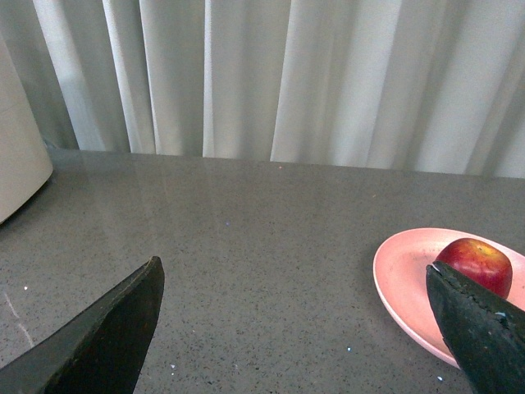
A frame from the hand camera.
left/right shift for the apple @ (477, 258) = Right 228 millimeters
the apple @ (477, 258) along-axis distance ahead of gripper = 200 millimeters
